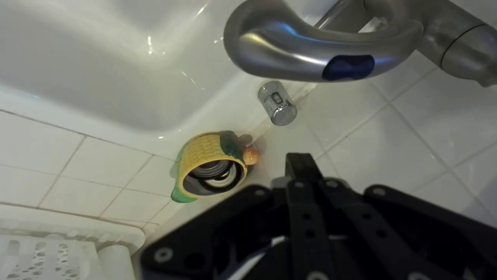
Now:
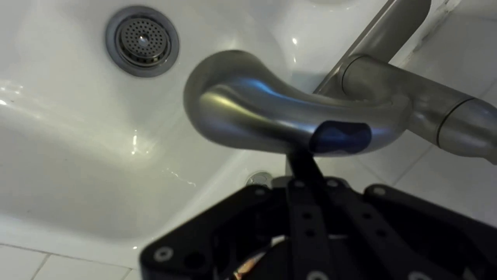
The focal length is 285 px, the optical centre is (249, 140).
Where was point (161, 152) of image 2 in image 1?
[176, 55]
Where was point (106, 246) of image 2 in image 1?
[133, 135]
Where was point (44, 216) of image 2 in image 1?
[78, 103]
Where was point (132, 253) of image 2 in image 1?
[155, 143]
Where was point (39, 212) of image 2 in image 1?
[74, 100]
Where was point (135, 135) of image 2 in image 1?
[149, 36]
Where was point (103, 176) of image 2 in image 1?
[123, 74]
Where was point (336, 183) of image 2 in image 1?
on the gripper
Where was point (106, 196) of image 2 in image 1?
[128, 92]
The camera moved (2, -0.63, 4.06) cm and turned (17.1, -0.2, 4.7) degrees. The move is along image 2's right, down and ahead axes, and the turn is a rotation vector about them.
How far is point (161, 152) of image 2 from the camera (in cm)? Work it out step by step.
In image 1: (176, 55)
Lens distortion: small
Without the rotation = (176, 55) rotated by (-17.1, 0.2, -4.7) degrees = (177, 148)
Parallax in x = 177 - 161 = 16 px
Pixels from centre = 177 - 249 = -72 px
Depth = (focal length · move right - pixels from centre · move ahead) / parallax = (285 · 2 - (-72) · 4.06) / 16 = (570 - (-292.32)) / 16 = 862.32 / 16 = 53.9 cm
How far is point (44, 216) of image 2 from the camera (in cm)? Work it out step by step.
In image 1: (78, 103)
Lens distortion: small
Without the rotation = (78, 103) rotated by (-17.1, 0.2, -4.7) degrees = (78, 203)
Parallax in x = 78 - 44 = 34 px
Pixels from centre = 78 - 249 = -171 px
Depth = (focal length · move right - pixels from centre · move ahead) / parallax = (285 · 2 - (-171) · 4.06) / 34 = (570 - (-694.26)) / 34 = 1264.26 / 34 = 37.2 cm
